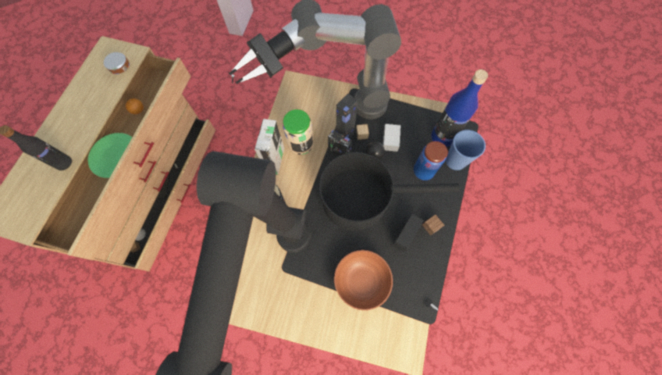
<question>Which is nearest the camera out of the point at [589, 52] and the jar seen at [430, 160]?</question>
<answer>the jar seen at [430, 160]</answer>
<question>How far apart are the block seen at [432, 224] and the box seen at [346, 116] in real space, point to point? Roughly is fine.</question>
<answer>0.4 metres</answer>
<question>closest to cam between the box seen at [346, 116] and the point at [100, 23]?</question>
<answer>the box seen at [346, 116]</answer>
